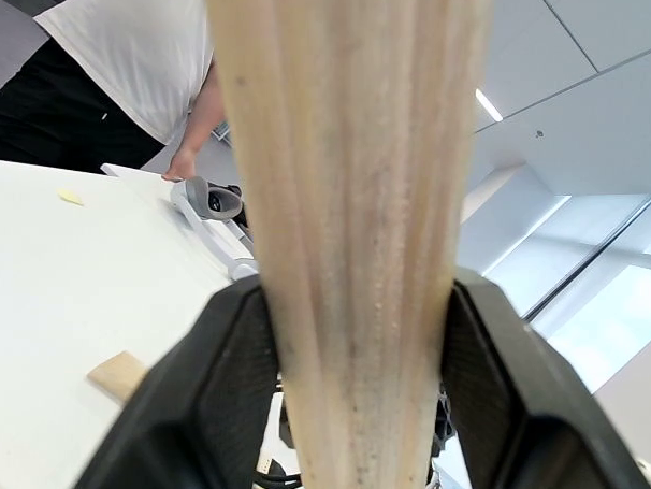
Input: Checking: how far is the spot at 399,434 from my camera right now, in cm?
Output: 8.7
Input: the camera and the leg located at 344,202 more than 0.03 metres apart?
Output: yep
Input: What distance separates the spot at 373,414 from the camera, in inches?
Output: 3.2
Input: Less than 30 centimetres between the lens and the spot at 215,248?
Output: nope
